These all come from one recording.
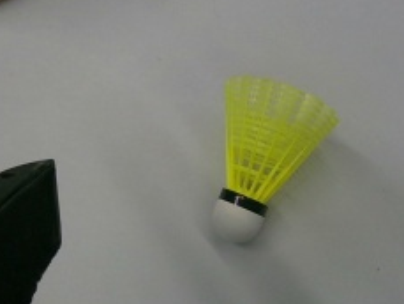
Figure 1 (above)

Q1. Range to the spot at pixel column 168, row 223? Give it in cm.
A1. 21.6

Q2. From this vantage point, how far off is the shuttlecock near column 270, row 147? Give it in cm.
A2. 19.0

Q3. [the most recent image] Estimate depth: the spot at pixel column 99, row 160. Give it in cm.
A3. 23.6

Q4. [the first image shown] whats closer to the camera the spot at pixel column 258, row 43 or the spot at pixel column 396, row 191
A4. spot at pixel column 396, row 191

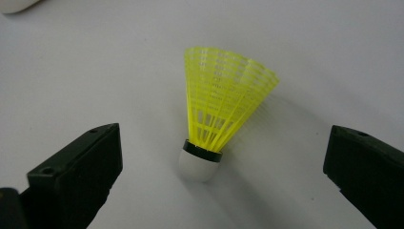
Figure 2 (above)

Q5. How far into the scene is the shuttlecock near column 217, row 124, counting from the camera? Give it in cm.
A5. 12.7

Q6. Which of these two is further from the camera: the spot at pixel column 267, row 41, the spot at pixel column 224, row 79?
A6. spot at pixel column 267, row 41

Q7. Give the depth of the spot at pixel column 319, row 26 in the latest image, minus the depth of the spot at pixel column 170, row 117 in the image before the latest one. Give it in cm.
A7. -6.4

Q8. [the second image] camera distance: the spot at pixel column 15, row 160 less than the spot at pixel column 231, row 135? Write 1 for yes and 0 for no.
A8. 0

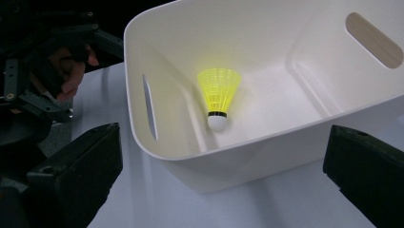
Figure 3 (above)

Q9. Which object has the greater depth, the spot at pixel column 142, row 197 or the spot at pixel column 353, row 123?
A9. spot at pixel column 142, row 197

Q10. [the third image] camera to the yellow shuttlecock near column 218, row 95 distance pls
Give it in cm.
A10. 29.4

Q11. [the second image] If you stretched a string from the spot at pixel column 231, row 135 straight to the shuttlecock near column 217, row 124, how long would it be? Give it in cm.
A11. 1.2

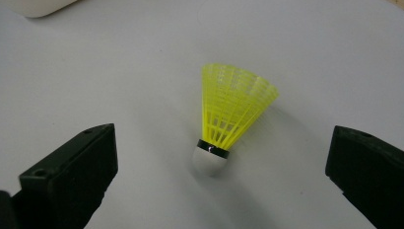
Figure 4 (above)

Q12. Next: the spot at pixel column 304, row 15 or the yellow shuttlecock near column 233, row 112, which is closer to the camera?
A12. yellow shuttlecock near column 233, row 112

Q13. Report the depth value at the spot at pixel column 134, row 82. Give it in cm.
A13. 21.3

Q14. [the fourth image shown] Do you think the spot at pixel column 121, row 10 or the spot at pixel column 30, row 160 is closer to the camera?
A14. spot at pixel column 30, row 160

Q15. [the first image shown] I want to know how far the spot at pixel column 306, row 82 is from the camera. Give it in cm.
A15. 25.4

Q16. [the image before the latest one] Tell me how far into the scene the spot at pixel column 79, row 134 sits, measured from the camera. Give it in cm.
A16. 33.1

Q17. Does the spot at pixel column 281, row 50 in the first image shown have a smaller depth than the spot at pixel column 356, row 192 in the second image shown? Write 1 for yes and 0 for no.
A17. 0

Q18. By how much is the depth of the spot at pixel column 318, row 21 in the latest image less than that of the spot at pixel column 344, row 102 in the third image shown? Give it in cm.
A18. 3.8

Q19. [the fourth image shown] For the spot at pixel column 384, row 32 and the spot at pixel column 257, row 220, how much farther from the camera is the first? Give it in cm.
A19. 7.3

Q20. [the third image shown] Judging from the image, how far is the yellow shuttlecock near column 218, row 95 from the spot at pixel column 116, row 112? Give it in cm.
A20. 17.5

